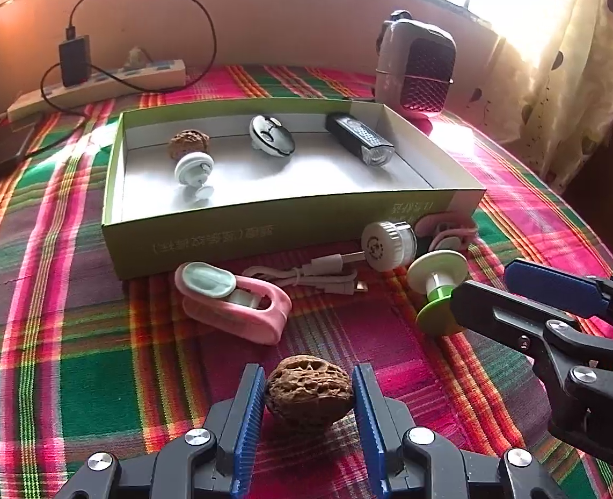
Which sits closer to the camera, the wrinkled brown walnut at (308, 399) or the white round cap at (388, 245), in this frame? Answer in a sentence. Of the wrinkled brown walnut at (308, 399) and the white round cap at (388, 245), the lower depth value goes to the wrinkled brown walnut.
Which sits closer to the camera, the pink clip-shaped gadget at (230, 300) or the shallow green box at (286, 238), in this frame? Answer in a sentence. Of the pink clip-shaped gadget at (230, 300) and the shallow green box at (286, 238), the lower depth value goes to the pink clip-shaped gadget.
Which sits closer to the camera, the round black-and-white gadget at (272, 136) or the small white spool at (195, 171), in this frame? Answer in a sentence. Of the round black-and-white gadget at (272, 136) and the small white spool at (195, 171), the lower depth value goes to the small white spool.
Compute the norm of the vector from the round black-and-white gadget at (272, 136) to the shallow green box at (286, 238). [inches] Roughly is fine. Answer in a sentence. The straight-line distance between the round black-and-white gadget at (272, 136) and the shallow green box at (286, 238) is 4 inches.
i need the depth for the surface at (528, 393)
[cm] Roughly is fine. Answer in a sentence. From where the picture was taken, the surface at (528, 393) is about 14 centimeters away.
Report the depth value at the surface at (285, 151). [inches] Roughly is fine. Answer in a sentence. From the lens, the surface at (285, 151) is about 10 inches away.
